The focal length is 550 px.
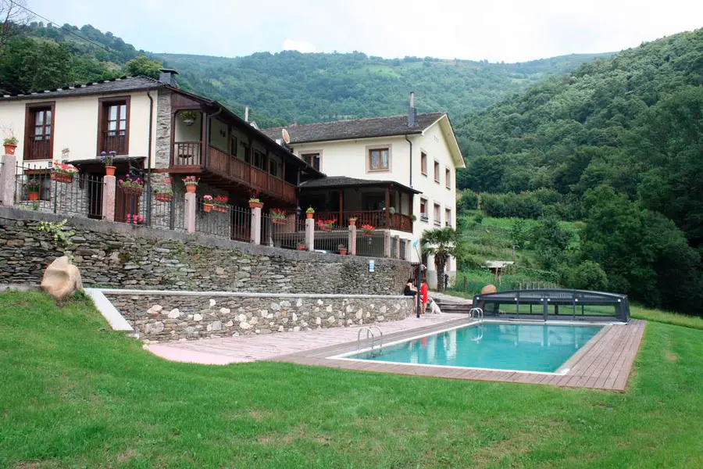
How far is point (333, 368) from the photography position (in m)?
7.95

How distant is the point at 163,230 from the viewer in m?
11.6

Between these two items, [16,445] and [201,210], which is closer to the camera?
[16,445]

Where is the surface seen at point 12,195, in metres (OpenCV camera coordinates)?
(-5.58, -0.64, 9.03)

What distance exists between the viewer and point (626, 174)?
172 feet

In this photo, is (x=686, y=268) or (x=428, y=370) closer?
(x=428, y=370)

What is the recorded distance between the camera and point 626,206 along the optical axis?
4081 centimetres

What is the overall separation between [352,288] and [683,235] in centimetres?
3187

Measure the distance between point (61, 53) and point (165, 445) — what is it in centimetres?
4079

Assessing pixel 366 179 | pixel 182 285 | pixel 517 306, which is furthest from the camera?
pixel 366 179

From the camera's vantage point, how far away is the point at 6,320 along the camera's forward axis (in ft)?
22.3

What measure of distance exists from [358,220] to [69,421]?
24530 millimetres

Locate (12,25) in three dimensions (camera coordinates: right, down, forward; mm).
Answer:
(-21189, -13075, 34281)

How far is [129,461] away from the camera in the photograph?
150 inches

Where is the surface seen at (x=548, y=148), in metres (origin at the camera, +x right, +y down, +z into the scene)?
(26.12, -11.43, 72.56)

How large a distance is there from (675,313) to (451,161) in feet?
54.7

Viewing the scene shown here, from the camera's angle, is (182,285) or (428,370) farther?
(182,285)

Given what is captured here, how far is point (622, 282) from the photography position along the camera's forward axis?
127 ft

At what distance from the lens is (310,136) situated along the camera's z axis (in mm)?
32594

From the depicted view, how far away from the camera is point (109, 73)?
136 feet

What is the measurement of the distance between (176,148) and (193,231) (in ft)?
28.8

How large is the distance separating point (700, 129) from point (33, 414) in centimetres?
5077

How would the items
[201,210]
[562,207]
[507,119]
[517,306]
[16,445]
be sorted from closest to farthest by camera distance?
[16,445], [201,210], [517,306], [562,207], [507,119]
